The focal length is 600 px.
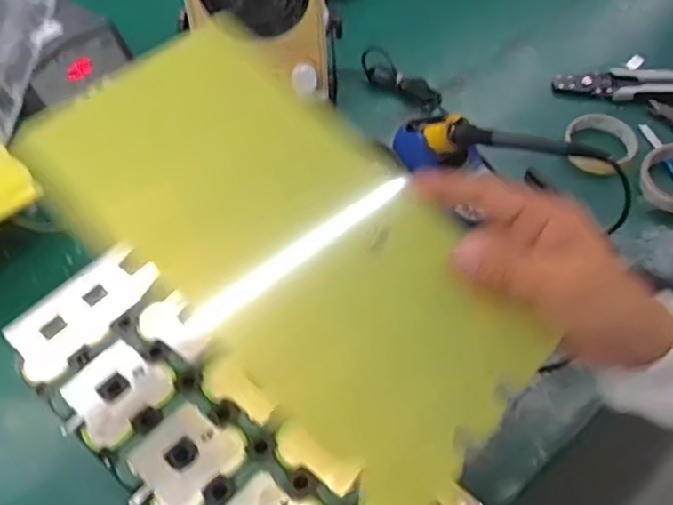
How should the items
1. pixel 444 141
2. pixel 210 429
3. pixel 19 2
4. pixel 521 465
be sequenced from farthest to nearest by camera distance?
pixel 19 2 → pixel 444 141 → pixel 521 465 → pixel 210 429

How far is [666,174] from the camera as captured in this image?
67.2 cm

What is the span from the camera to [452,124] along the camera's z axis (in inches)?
23.91

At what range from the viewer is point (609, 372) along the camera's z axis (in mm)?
344

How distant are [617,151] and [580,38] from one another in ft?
1.61

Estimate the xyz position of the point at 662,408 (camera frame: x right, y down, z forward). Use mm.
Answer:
(191, 91, 339)

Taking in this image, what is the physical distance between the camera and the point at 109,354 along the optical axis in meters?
0.42

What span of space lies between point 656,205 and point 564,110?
0.17 metres

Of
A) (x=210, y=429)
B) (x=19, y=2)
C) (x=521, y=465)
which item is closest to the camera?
(x=210, y=429)

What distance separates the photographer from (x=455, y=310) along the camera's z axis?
319mm

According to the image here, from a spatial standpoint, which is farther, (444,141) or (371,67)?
(371,67)

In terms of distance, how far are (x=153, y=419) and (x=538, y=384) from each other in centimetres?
32.2

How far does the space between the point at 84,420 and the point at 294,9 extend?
0.43m

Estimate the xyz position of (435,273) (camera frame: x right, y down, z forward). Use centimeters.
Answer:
(5.3, 1.1, 31.9)

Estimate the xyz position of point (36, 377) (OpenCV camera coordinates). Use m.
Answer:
(-0.199, 0.083, 0.415)

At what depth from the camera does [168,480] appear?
1.218 feet

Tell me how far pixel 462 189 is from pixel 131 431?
256 millimetres

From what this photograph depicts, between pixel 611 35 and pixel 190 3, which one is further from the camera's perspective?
pixel 611 35

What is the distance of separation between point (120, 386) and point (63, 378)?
0.04 metres

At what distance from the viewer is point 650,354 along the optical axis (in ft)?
1.07

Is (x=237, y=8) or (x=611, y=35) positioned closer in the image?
(x=237, y=8)

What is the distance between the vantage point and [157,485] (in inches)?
14.56

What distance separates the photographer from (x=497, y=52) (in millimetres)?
753
